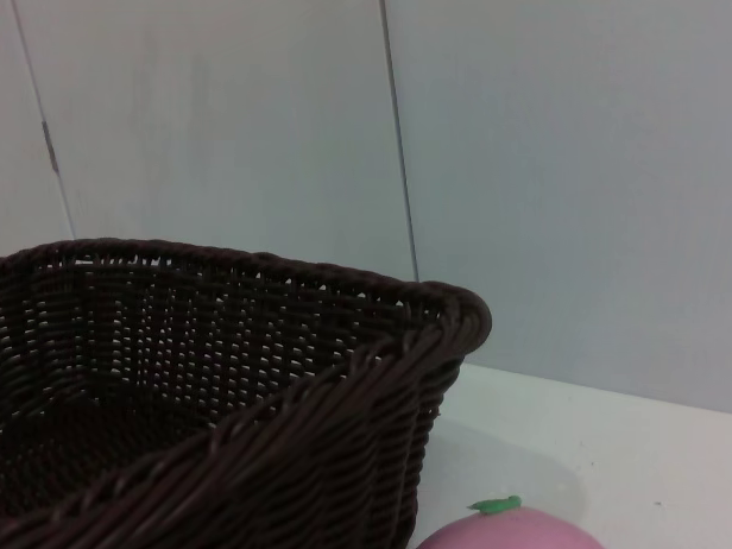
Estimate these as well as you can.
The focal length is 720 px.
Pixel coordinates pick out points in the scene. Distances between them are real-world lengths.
range the spot at pixel (x=485, y=155) to the spot at pixel (x=516, y=156) = 20 millimetres.
range the spot at pixel (x=609, y=511) to the spot at pixel (x=206, y=455) = 218 millimetres.
range the spot at pixel (x=209, y=98) to the spot at pixel (x=673, y=267) = 365 millimetres.
camera range to the spot at pixel (x=648, y=142) = 377 millimetres.
distance camera to the spot at pixel (x=516, y=156) = 425 millimetres.
depth reading for the spot at pixel (x=206, y=455) = 231 millimetres.
